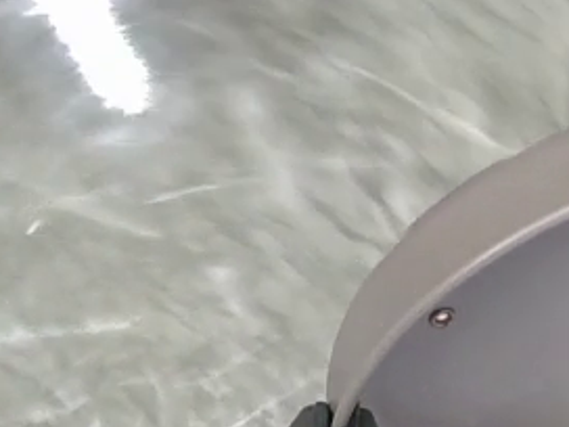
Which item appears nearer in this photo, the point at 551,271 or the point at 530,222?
the point at 530,222

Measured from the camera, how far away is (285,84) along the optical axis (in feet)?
1.070

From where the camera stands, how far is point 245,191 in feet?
1.091

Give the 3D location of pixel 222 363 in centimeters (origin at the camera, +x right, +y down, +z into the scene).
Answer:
(-2.5, 6.2, 34.1)

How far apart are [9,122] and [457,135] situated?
0.577 feet

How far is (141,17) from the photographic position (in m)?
0.331

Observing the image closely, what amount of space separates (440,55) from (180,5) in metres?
0.100

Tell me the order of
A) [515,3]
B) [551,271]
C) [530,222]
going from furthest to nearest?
[515,3] → [551,271] → [530,222]

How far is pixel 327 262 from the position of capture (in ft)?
1.087

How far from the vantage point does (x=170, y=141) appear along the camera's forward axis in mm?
334

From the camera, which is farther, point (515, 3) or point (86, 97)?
point (86, 97)

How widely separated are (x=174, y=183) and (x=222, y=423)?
0.102m

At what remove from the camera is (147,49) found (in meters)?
0.332

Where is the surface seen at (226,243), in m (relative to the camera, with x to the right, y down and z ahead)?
(-0.023, 0.013, 0.336)

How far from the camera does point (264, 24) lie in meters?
0.325

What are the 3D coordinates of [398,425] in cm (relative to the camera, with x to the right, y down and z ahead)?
(2.3, 4.3, 16.1)

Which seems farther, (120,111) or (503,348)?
(120,111)

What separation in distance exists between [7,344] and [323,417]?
252 mm

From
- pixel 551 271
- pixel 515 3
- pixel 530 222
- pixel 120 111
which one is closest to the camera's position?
pixel 530 222

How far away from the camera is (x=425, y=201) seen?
323mm

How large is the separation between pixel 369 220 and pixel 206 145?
70 mm

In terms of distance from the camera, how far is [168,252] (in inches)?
13.36

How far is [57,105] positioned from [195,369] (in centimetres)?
11.8
